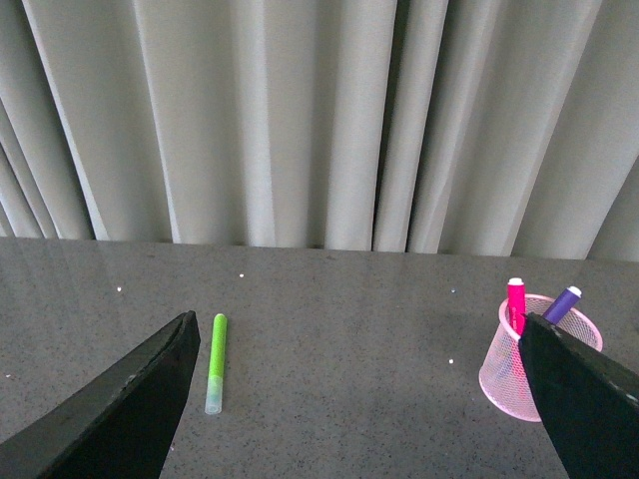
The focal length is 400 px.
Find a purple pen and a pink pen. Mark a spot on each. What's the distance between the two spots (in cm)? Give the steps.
Purple pen: pixel (571, 294), depth ≈ 36.8 cm
Pink pen: pixel (515, 284), depth ≈ 36.4 cm
Gap in the image plane ≈ 5.6 cm
Depth gap = 36.8 − 36.4 = 0.4 cm
Distance = √(gap in the image plane² + depth gap²) = √(5.6² + 0.4²) = 5.6 cm
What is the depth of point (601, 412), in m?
0.074
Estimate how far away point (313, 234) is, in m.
0.688
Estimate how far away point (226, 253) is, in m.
0.642
